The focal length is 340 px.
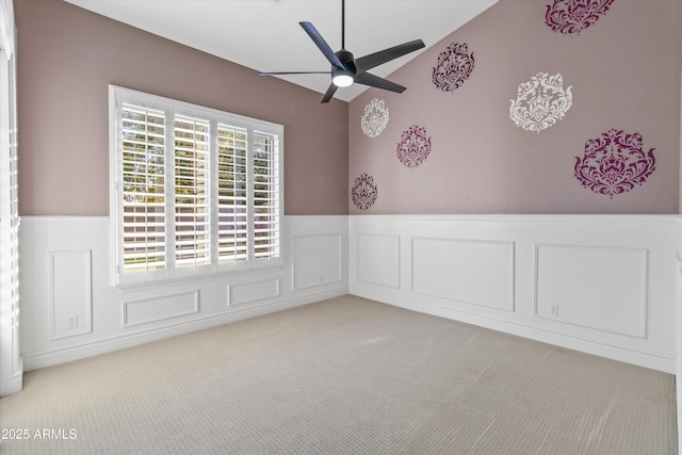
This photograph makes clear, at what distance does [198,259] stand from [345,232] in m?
2.14

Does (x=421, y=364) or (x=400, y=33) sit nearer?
(x=421, y=364)

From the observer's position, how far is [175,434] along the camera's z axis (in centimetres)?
177

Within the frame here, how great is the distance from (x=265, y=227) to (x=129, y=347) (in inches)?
67.6

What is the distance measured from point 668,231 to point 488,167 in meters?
1.47

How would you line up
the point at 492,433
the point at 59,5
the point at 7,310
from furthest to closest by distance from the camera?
the point at 59,5 > the point at 7,310 > the point at 492,433

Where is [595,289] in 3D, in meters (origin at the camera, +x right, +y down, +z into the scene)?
(2.10, 0.51, 2.79)

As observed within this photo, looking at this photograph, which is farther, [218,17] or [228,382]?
[218,17]

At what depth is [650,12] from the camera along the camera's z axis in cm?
253

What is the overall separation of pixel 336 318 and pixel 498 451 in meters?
2.29

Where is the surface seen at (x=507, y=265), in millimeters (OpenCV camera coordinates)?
(1633, 376, 3301)

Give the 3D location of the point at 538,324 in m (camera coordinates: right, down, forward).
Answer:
(1.82, 0.89, 3.11)

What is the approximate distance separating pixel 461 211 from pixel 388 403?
2287 millimetres

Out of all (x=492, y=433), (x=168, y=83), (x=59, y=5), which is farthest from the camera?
(x=168, y=83)

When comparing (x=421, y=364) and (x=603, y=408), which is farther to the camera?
(x=421, y=364)

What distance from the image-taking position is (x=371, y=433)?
5.81ft

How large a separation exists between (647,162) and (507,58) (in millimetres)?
1524

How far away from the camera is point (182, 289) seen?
3.27 metres

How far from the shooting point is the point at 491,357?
2.72 metres

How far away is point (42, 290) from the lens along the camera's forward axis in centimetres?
254

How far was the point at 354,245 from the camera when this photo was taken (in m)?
4.82

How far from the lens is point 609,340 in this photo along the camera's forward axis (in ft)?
8.96

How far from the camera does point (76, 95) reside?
2.66 meters
